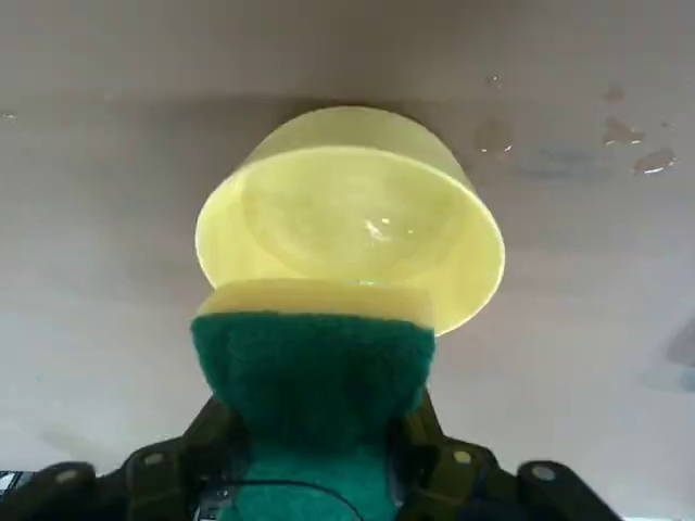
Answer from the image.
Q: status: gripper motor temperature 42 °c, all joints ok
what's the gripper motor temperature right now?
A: the gripper motor is at 42 °c.
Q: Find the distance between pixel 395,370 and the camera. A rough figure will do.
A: 11 centimetres.
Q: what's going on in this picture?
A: a dark gripper is holding a green and yellow sponge up against a pale yellow bowl on a light surface with a few drops of liquid on it.
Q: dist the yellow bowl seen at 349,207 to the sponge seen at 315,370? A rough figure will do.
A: 9 centimetres.
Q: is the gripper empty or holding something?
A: holding something
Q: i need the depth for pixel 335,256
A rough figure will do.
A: 21 centimetres.
